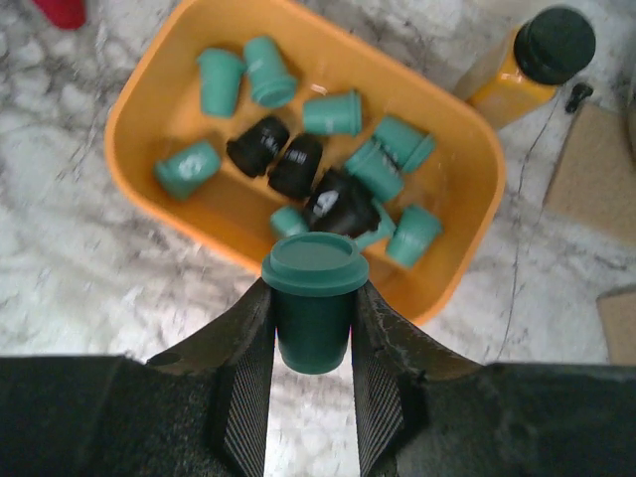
(1) How far from the camera would you say the spot at pixel (479, 90) is?
[A] 16.7cm
[B] 71.3cm
[C] 43.9cm
[D] 27.1cm
Solution: D
(2) Checking: how far is the spot at pixel (212, 135) from the spot at pixel (399, 21)?
[A] 18.4cm
[B] 12.0cm
Solution: A
(3) Tell me the distance from the viewpoint to the spot at pixel (212, 135).
[A] 30.3cm
[B] 65.0cm
Solution: A
(4) Need depth of the spot at pixel (399, 21) from the camera.
[A] 58.2cm
[B] 32.5cm
Solution: B
(5) camera to the spot at pixel (238, 295) distance pls
[A] 21.7cm
[B] 60.3cm
[C] 30.5cm
[D] 42.9cm
Solution: C
